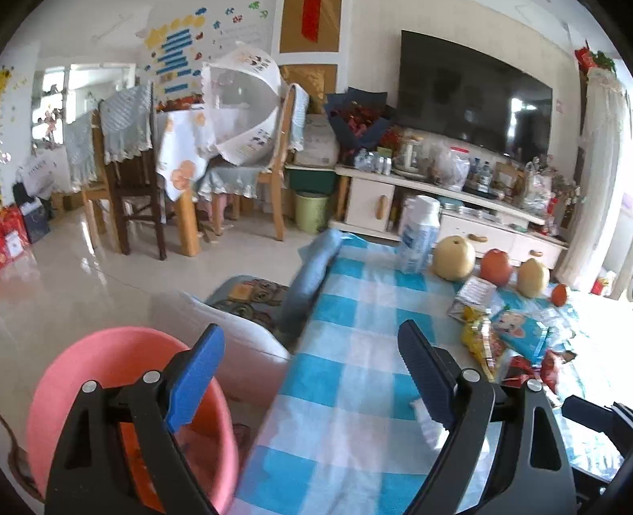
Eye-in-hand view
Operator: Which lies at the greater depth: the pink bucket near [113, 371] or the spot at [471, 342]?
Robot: the spot at [471, 342]
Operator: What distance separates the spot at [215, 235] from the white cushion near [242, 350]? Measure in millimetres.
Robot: 1356mm
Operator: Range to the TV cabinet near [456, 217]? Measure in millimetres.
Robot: 1271mm
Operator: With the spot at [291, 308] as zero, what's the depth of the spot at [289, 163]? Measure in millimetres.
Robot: 1137mm
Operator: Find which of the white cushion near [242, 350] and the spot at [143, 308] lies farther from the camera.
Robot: the spot at [143, 308]
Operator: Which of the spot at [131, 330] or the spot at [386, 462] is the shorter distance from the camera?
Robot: the spot at [386, 462]
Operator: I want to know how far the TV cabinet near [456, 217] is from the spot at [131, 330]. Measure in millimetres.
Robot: 1507mm
